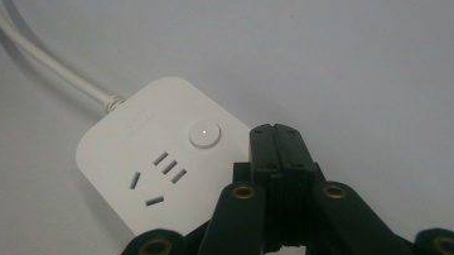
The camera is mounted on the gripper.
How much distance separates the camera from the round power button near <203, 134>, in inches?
5.1 inches

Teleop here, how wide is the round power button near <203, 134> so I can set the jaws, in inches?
0.6 inches

